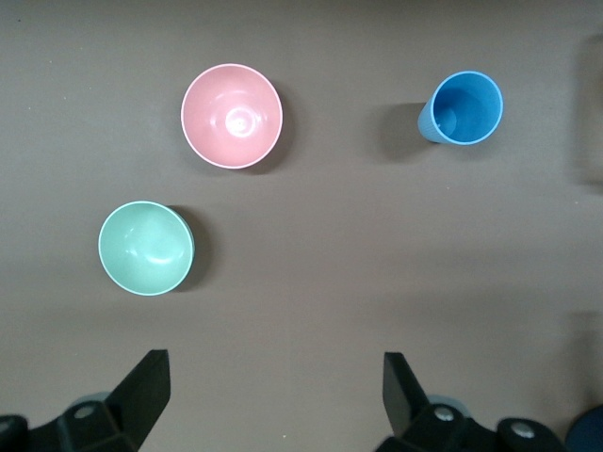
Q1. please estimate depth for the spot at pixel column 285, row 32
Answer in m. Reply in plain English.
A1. 0.514 m or so.

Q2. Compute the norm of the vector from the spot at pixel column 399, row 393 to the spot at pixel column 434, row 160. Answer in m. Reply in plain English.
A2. ~0.464 m

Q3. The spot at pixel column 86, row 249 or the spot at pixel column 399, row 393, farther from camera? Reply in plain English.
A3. The spot at pixel column 86, row 249 sits farther back.

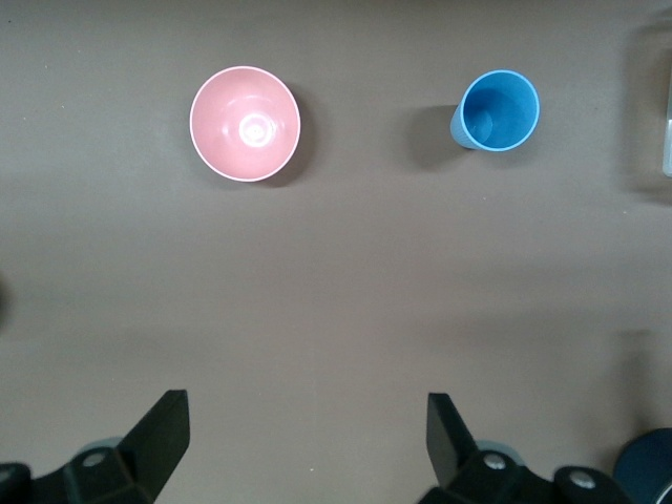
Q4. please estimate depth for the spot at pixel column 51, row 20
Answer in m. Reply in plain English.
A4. 0.530 m or so.

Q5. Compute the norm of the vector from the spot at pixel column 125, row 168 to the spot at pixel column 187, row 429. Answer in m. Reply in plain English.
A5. ~0.506 m

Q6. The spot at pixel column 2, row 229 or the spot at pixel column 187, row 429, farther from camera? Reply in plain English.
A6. The spot at pixel column 2, row 229 sits farther back.

